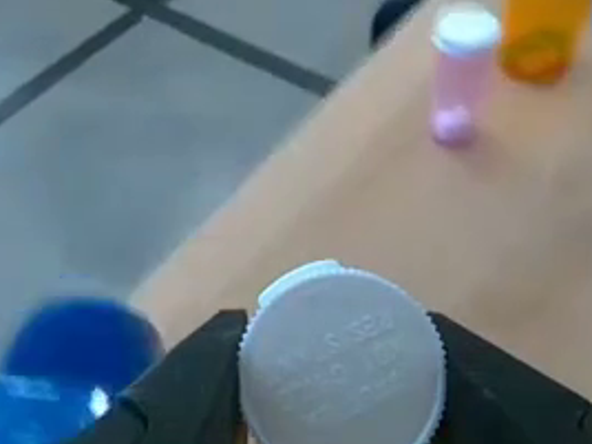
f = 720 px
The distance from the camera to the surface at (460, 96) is 32.4 centimetres.
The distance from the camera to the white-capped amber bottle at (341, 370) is 8.7 centimetres.
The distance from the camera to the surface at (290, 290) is 9.0 centimetres.
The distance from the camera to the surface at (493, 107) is 35.9 centimetres.
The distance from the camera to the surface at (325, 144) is 34.9 centimetres.
